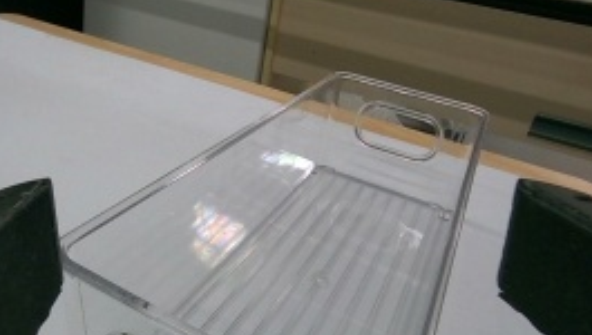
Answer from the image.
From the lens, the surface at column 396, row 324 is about 0.232 metres away.
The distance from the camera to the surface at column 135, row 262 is 0.168 metres.
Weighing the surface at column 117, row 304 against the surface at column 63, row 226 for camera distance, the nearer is the surface at column 117, row 304.
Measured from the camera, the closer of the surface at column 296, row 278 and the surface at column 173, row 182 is the surface at column 173, row 182.
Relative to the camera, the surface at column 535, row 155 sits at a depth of 1.419 metres.
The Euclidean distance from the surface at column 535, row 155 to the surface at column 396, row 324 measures 1.335 metres.
